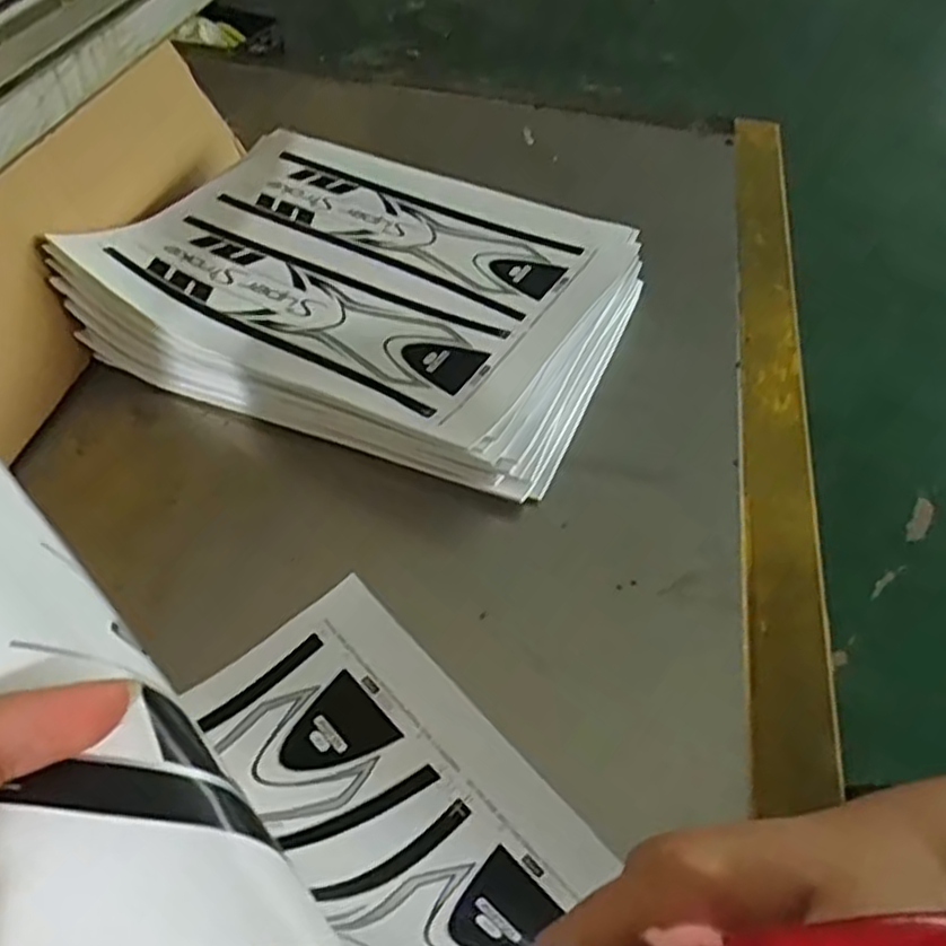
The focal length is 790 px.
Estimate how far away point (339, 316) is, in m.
0.535
